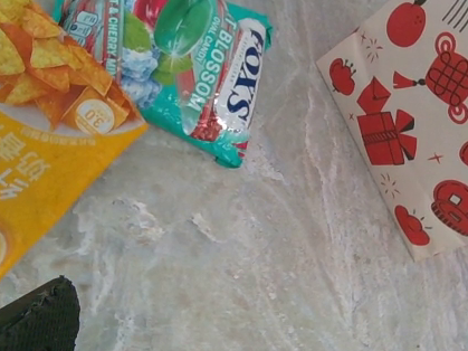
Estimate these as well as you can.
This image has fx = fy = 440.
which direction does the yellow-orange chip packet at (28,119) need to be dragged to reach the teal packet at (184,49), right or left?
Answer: right
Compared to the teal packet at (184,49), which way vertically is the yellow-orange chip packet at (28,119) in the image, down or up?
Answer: down
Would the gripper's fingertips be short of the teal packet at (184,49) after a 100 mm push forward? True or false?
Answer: true
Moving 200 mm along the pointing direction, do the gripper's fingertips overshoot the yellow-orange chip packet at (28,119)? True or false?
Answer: true
